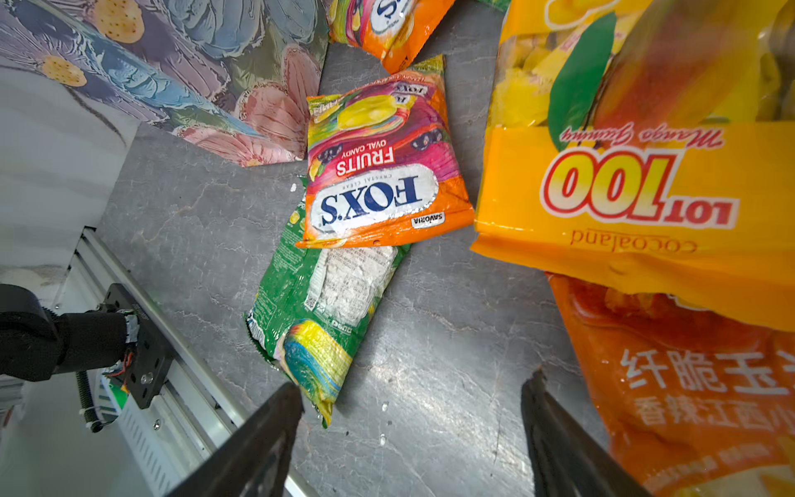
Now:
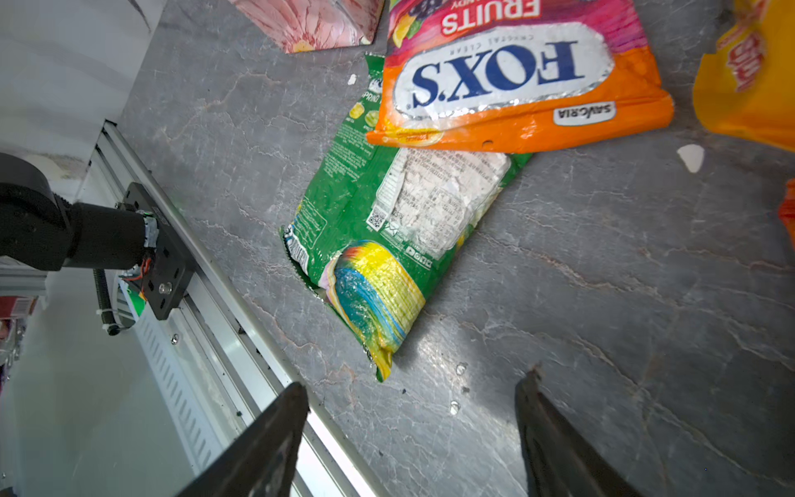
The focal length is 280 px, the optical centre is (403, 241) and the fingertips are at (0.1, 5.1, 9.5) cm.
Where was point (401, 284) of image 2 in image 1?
[331, 349]
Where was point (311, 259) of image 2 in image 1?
[266, 337]
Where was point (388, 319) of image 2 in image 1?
[324, 377]
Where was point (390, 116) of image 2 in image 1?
[309, 230]
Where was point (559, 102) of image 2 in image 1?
[410, 215]
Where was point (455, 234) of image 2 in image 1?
[365, 306]
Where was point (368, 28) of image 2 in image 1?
[298, 151]
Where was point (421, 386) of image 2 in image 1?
[359, 426]
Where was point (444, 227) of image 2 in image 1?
[356, 302]
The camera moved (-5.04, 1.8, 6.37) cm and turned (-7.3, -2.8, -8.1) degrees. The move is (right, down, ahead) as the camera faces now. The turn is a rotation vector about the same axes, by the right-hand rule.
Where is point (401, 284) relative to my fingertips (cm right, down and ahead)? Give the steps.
Same point in image 1: (331, 349)
Lens distortion: small
Without the rotation = (331, 349) rotated by (7.3, 2.8, 8.1) degrees = (336, 299)
Disparity in x = 336 - 401 = -65 px
Pixels from centre = 336 - 403 = -67 px
Depth = (focal length * move right - pixels from centre * move ahead) / disparity = (280 * (-5.04) - (-67) * 6.37) / (-65) = (-1411.2 - (-426.79)) / (-65) = -984.41 / (-65) = 15.1 cm
Right of the camera = (x - centre x) * depth / focal length = (401 - 403) * 15.1 / 280 = -0.1 cm
Down from the camera = (y - centre y) * depth / focal length = (284 - 241) * 15.1 / 280 = 2.3 cm
Offset = (right, down, depth) - fingertips = (-0.1, 2.3, 15.1) - (0.1, 5.1, 9.5) = (-0.2, -2.8, 5.6) cm
Between the fingers? no
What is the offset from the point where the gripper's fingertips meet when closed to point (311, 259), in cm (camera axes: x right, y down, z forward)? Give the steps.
Same point in image 1: (266, 337)
Lens distortion: small
Without the rotation = (266, 337) rotated by (7.3, 2.8, 8.1) degrees = (277, 279)
Disparity in x = 277 - 311 = -34 px
Pixels from centre = 277 - 403 = -126 px
Depth = (focal length * move right - pixels from centre * move ahead) / disparity = (280 * (-5.04) - (-126) * 6.37) / (-34) = (-1411.2 - (-802.62)) / (-34) = -608.58 / (-34) = 17.9 cm
Right of the camera = (x - centre x) * depth / focal length = (311 - 403) * 17.9 / 280 = -5.9 cm
Down from the camera = (y - centre y) * depth / focal length = (259 - 241) * 17.9 / 280 = 1.2 cm
Offset = (right, down, depth) - fingertips = (-5.9, 1.2, 17.9) - (0.1, 5.1, 9.5) = (-6.0, -3.9, 8.4) cm
Between the fingers? no
